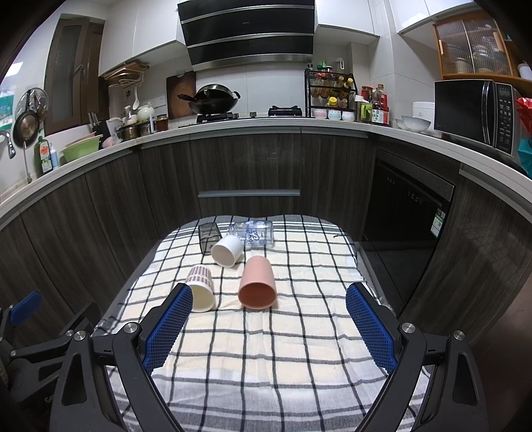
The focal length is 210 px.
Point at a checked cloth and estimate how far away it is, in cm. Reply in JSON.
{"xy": [283, 349], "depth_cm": 31.0}
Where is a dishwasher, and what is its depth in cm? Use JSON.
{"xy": [405, 212], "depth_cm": 68.4}
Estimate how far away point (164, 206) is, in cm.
120.4
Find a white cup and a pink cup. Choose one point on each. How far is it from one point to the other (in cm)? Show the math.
White cup: pixel (228, 251), depth: about 47.9 cm
Pink cup: pixel (257, 282), depth: about 36.2 cm
Gap across the image: about 8.7 cm
Depth gap = 47.9 - 36.2 = 11.7 cm
Straight-line distance = sqrt(gap across the image^2 + depth gap^2) = sqrt(8.7^2 + 11.7^2) = 14.6 cm
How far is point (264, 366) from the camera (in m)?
0.281
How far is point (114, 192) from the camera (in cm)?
86.4
